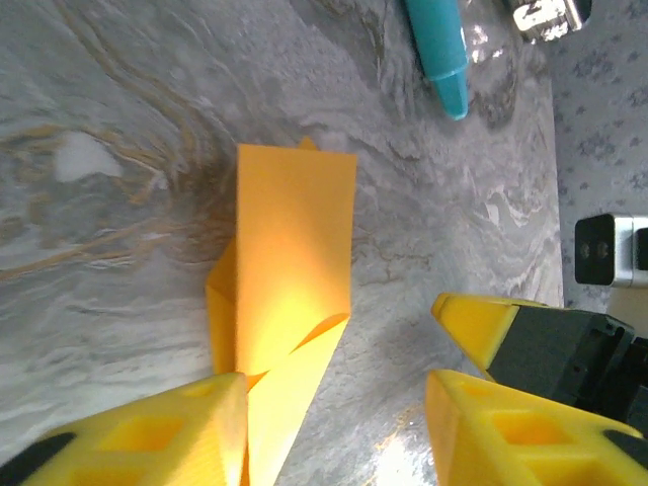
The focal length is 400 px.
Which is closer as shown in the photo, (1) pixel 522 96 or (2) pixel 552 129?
(1) pixel 522 96

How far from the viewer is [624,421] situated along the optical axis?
0.170 m

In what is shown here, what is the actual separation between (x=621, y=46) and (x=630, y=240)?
471 mm

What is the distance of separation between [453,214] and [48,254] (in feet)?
0.956

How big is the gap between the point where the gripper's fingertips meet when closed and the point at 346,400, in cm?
16.8

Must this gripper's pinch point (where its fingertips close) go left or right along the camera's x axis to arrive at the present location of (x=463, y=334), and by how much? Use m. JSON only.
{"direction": "right", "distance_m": 0.068}

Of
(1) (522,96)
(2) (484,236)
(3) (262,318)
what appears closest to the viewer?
(3) (262,318)

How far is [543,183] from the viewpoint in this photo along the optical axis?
51.3cm

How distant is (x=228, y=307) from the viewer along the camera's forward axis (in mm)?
182

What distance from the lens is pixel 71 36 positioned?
140mm

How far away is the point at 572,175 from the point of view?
60.5 cm

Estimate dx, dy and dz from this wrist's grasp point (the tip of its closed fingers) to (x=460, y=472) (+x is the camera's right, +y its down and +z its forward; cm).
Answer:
(2.2, 0.6, -2.2)

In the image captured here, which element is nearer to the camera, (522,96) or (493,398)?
(493,398)

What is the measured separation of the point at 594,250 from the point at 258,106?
20.6 centimetres

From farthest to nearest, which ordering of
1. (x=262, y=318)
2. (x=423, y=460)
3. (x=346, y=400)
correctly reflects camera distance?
(x=423, y=460) → (x=346, y=400) → (x=262, y=318)

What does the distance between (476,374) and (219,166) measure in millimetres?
319

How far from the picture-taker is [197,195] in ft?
0.575

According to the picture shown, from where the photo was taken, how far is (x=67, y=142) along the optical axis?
0.140 metres

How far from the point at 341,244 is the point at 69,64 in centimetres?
14.8

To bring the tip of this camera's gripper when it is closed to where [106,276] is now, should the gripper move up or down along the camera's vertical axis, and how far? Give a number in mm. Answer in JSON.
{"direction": "up", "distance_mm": 22}

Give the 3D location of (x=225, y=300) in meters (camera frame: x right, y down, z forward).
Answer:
(-0.047, 0.026, 0.182)

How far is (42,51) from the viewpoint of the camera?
0.134 metres

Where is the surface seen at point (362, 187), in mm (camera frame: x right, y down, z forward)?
(22, -36, 256)

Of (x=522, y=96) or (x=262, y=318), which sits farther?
(x=522, y=96)

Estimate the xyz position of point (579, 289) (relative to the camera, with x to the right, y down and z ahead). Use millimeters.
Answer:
(413, 75, 649)

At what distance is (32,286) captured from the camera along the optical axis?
13.3 cm
